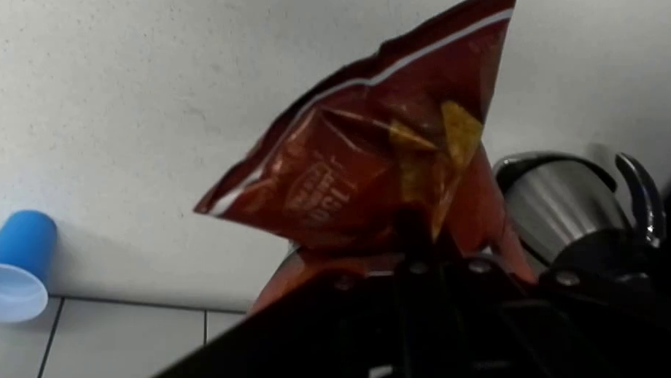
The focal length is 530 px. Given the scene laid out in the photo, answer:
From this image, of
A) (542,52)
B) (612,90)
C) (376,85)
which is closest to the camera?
(376,85)

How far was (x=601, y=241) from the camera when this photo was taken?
2.189ft

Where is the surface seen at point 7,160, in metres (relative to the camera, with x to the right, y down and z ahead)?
(-0.384, -0.034, 0.614)

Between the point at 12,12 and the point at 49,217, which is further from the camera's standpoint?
the point at 49,217

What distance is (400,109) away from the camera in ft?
0.465

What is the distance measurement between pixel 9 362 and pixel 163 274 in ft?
0.700

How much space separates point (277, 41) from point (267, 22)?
0.024m

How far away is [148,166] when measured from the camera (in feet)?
2.138

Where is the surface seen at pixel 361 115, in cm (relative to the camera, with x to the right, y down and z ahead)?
(0.7, -1.9, 14.0)

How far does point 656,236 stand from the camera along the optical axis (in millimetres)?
631

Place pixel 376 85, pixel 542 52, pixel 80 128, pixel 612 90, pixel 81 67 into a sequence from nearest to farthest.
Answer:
pixel 376 85, pixel 81 67, pixel 80 128, pixel 542 52, pixel 612 90

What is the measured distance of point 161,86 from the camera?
595 millimetres

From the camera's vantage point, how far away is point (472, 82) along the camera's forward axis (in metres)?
0.144

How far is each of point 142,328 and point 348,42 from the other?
19.50 inches

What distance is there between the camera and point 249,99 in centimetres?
62.4

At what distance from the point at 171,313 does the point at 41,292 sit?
8.79 inches

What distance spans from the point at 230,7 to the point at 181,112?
13.8 cm

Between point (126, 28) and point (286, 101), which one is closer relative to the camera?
point (126, 28)

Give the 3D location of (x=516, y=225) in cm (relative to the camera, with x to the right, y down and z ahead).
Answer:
(24.9, 5.1, 74.3)

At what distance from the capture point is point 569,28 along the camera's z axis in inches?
25.35

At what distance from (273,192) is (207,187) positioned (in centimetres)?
56.4

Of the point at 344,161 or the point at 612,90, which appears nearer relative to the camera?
the point at 344,161

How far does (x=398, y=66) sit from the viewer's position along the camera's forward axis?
142mm
